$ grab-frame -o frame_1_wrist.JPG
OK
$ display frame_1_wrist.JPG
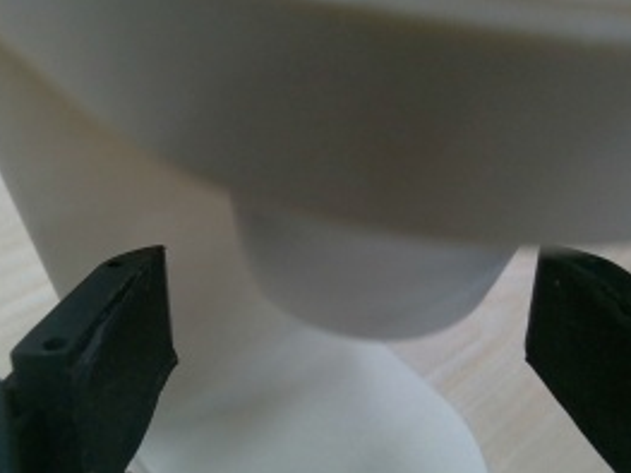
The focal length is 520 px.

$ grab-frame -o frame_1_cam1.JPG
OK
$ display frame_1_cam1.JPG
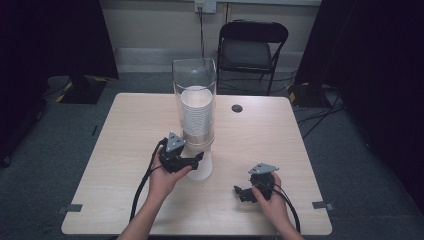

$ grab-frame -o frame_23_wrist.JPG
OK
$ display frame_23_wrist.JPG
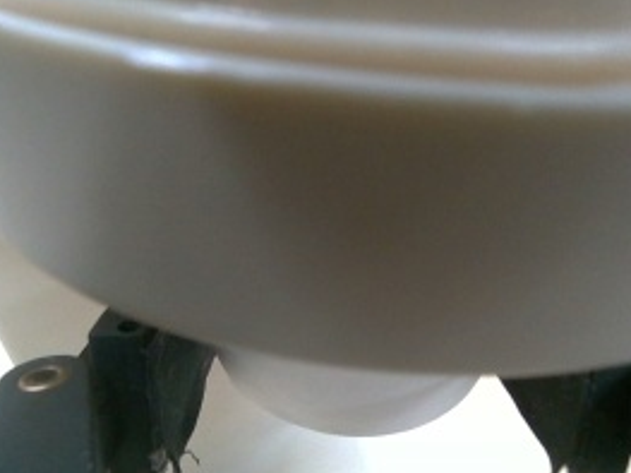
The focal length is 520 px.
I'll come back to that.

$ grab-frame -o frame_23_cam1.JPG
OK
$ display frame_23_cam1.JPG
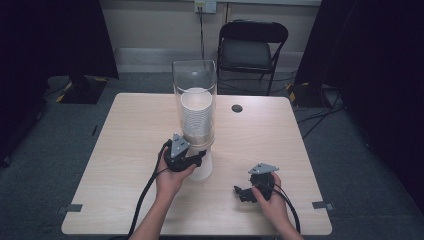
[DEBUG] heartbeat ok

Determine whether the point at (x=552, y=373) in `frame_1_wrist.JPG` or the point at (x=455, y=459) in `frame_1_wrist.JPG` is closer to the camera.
Checking the point at (x=552, y=373) in `frame_1_wrist.JPG` against the point at (x=455, y=459) in `frame_1_wrist.JPG`, the one with less depth is the point at (x=552, y=373) in `frame_1_wrist.JPG`.
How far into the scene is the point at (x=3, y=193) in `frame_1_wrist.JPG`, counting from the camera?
The estimated depth of the point at (x=3, y=193) in `frame_1_wrist.JPG` from the camera is 28.9 cm.
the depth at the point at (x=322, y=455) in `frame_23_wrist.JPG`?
The depth of the point at (x=322, y=455) in `frame_23_wrist.JPG` is 19.7 cm.
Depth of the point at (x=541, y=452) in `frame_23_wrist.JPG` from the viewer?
Measured from the camera, the point at (x=541, y=452) in `frame_23_wrist.JPG` is 20.7 cm away.
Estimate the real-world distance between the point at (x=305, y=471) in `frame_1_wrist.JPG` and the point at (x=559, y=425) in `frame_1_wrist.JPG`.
The distance from the point at (x=305, y=471) in `frame_1_wrist.JPG` to the point at (x=559, y=425) in `frame_1_wrist.JPG` is 10.7 cm.
